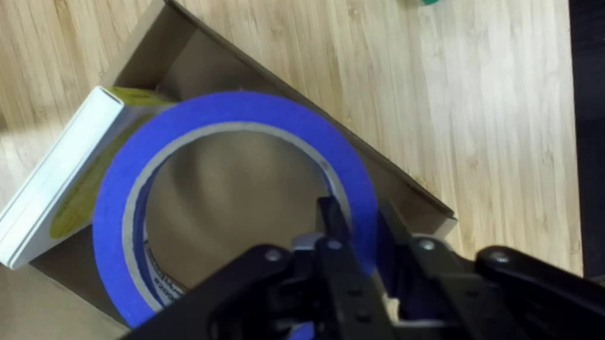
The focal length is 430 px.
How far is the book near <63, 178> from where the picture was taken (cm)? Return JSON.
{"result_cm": 16.8}

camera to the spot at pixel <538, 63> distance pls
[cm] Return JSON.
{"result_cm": 27.5}

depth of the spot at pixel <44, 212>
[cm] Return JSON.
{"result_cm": 16.9}

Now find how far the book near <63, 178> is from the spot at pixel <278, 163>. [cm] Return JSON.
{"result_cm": 13.3}

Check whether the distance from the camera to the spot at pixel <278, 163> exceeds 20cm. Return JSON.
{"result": true}

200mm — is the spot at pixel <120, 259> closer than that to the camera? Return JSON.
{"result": true}

